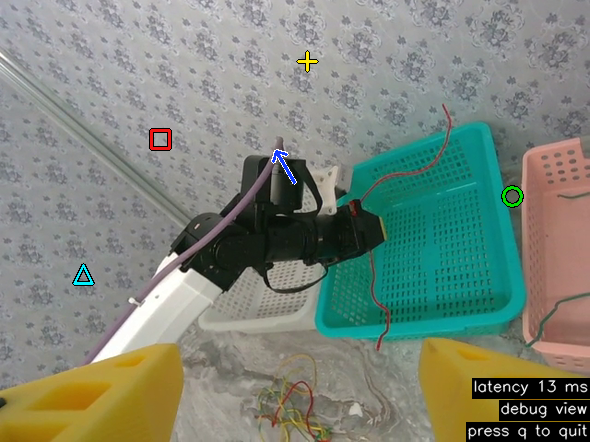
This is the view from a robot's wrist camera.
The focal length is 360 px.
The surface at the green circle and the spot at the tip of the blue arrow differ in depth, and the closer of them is the spot at the tip of the blue arrow.
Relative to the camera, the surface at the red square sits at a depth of 0.83 m.
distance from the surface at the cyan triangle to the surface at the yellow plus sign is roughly 0.66 m
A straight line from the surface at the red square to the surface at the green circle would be 0.72 m long.
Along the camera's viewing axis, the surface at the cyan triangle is 0.80 m out.
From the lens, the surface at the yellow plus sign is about 0.59 m away.
